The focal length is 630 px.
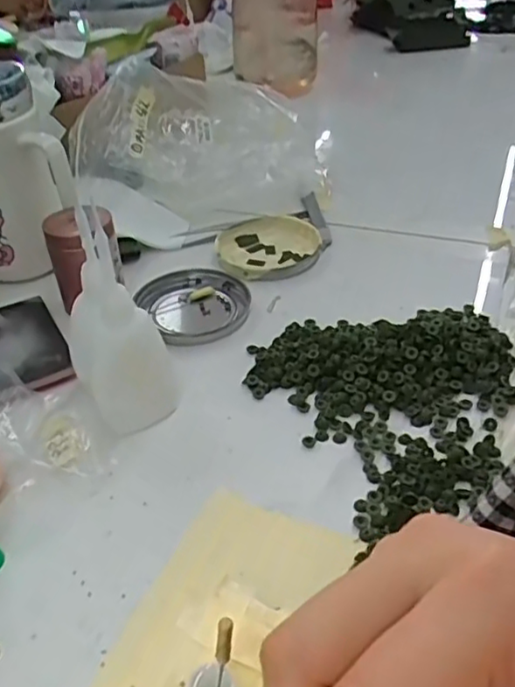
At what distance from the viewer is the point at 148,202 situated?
21.13 inches

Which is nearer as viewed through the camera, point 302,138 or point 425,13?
point 302,138

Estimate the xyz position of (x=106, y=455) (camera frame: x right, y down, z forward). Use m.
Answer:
(-0.079, 0.058, 0.324)

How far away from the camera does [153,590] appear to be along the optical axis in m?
0.266

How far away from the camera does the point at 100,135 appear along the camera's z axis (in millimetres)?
519

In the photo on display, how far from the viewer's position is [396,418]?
1.121 feet

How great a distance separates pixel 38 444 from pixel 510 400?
254 mm

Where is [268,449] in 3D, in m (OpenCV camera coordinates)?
(0.006, 0.056, 0.330)

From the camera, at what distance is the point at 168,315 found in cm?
42.9

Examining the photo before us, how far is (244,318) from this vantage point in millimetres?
417

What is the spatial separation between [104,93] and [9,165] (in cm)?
14.6

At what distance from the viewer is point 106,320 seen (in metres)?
0.309

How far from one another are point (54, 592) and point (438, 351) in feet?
0.784

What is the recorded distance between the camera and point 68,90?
574 mm

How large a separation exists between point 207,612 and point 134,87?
45.8 centimetres

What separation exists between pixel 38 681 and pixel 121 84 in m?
0.464

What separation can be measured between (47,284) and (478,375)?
29.6cm

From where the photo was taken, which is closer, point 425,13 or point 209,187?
point 209,187

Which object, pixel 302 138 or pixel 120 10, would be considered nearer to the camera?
pixel 302 138

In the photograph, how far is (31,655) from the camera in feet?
0.804

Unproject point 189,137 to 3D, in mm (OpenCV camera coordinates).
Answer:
(-60, -180, 556)

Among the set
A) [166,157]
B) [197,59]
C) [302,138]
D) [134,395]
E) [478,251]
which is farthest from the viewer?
[197,59]

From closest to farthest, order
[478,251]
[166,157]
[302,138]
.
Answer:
[478,251] → [166,157] → [302,138]
